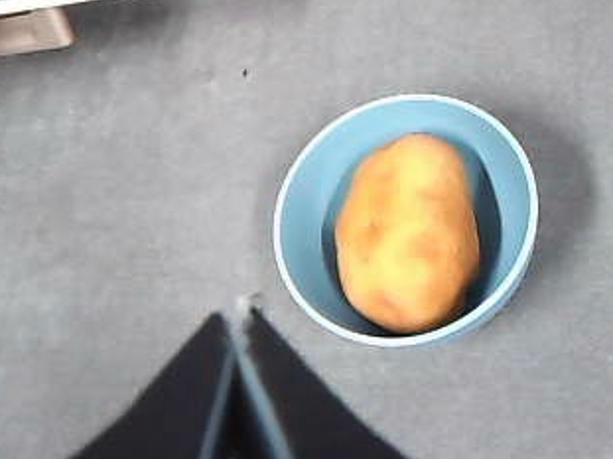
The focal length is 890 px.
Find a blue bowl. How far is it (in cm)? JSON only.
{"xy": [316, 184], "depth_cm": 43.9}
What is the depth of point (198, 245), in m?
0.50
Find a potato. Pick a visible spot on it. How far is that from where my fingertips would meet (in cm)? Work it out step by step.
Where the fingertips would meet: at (241, 331), depth ≈ 13.4 cm
Potato: at (408, 247), depth ≈ 38.5 cm
Forward = object depth - fingertip depth = 38.5 - 13.4 = 25.1 cm
Right of the fingertips ≈ 7.2 cm
Down from the fingertips ≈ 1.2 cm
Distance = √(forward² + right² + down²) = √(25.1² + 7.2² + 1.2²) = 26.1 cm
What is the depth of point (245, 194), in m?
0.51
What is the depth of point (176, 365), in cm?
10.8
